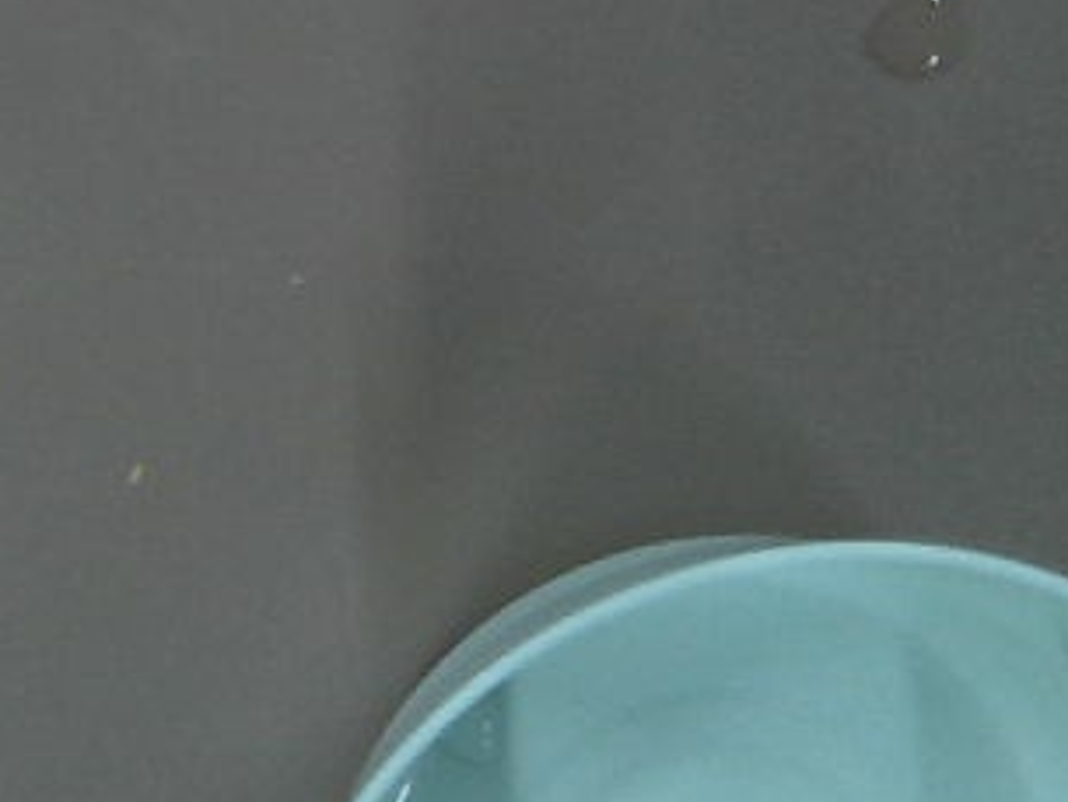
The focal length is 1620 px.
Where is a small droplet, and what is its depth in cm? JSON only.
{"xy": [915, 40], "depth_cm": 18.8}
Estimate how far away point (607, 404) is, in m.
0.19
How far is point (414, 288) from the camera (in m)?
0.19
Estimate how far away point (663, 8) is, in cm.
18.7
